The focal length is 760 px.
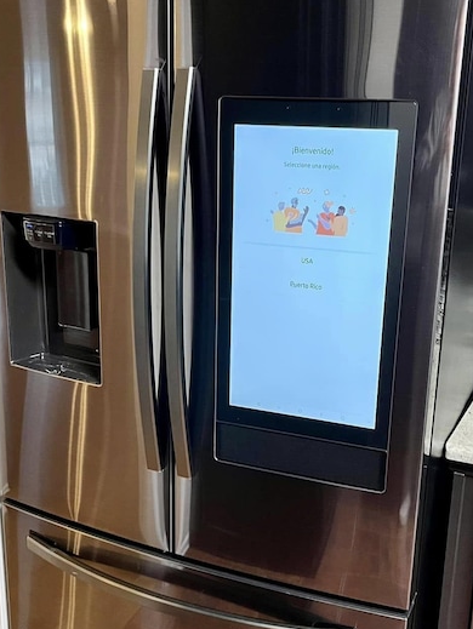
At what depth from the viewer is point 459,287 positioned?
1.37 metres

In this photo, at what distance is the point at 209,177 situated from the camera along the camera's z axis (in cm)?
130

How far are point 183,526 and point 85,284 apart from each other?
1.75 feet

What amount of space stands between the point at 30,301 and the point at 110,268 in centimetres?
29

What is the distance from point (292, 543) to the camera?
139 cm

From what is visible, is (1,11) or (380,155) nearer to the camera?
(380,155)

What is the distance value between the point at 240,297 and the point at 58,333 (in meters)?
0.51

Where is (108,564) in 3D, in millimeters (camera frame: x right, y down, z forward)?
(-268, 524, 1575)

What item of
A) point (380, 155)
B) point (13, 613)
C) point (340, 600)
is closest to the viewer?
point (380, 155)

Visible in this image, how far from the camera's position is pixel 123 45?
4.29 ft

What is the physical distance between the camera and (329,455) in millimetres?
1319

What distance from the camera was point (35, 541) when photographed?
1.67 m

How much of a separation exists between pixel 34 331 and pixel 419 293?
846 mm

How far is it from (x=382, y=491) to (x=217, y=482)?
32 cm

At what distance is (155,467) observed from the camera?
1454mm

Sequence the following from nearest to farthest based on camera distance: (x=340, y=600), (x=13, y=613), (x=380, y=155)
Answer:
(x=380, y=155) < (x=340, y=600) < (x=13, y=613)

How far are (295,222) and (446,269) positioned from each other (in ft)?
0.85

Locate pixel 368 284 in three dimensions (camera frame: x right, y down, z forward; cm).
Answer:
(21, -5, 122)

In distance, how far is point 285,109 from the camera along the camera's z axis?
1217 mm

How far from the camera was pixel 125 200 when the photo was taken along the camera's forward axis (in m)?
1.37

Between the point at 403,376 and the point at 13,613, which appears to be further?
the point at 13,613

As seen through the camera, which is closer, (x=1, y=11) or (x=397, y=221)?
(x=397, y=221)

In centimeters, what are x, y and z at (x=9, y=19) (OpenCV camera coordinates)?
(-42, -54, 141)
